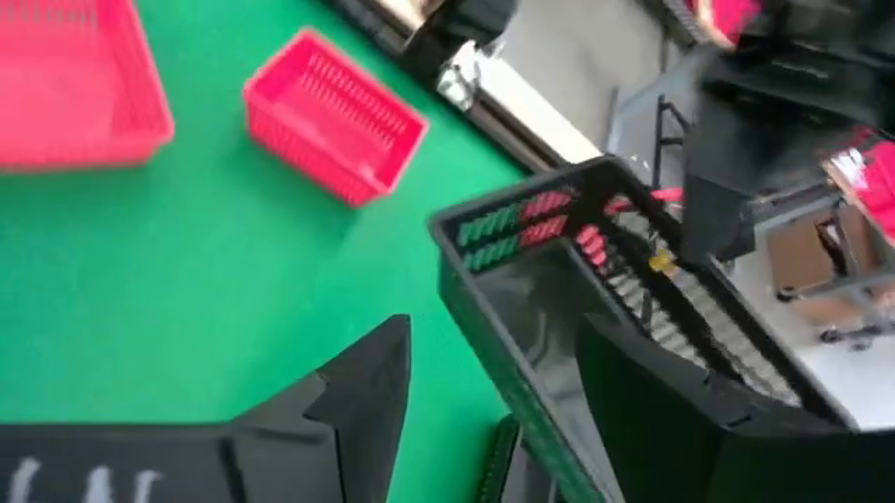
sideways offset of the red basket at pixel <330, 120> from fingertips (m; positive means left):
0.133
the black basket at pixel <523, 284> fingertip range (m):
0.122
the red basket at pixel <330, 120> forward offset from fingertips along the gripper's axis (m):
0.391
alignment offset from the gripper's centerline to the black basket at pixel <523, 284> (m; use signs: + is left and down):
(-0.027, 0.039)
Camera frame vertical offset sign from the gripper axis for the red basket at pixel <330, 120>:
up
